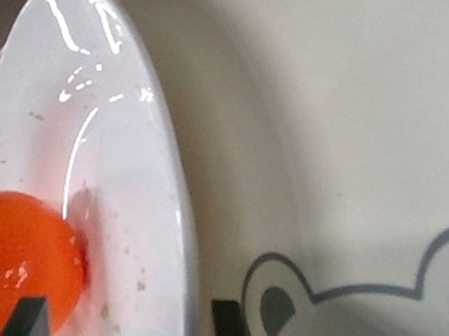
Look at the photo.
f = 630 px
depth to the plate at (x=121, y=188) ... 272mm
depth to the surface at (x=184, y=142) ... 231mm
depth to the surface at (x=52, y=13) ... 257mm
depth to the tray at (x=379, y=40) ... 155mm
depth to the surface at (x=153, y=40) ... 247mm
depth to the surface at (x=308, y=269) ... 179mm
